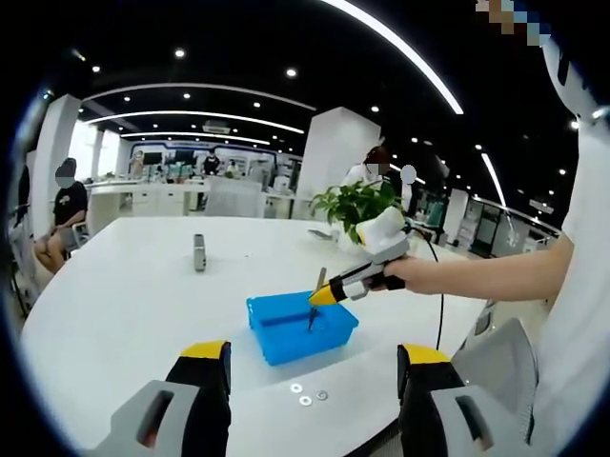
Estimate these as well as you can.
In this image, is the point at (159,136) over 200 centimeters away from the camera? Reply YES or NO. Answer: YES
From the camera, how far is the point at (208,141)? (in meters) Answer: 4.209
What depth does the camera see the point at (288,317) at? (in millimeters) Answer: 377
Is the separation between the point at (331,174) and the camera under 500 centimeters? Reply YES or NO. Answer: YES
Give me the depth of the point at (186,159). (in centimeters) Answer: 402.7
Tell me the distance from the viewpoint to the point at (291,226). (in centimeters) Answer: 113.9
